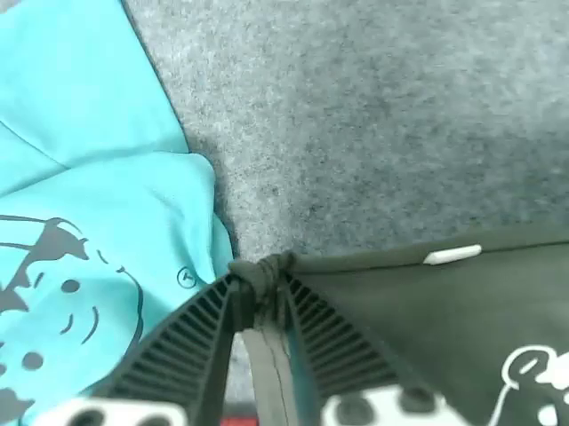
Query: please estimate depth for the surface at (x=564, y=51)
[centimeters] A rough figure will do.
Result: 18 cm
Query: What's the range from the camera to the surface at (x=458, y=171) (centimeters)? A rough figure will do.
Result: 20 cm
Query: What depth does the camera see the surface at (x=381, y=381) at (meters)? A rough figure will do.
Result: 0.08 m
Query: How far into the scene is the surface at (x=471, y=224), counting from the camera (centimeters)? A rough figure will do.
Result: 20 cm
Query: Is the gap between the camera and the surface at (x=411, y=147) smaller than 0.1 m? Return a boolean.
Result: false
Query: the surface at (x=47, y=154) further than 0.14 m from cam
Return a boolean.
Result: true
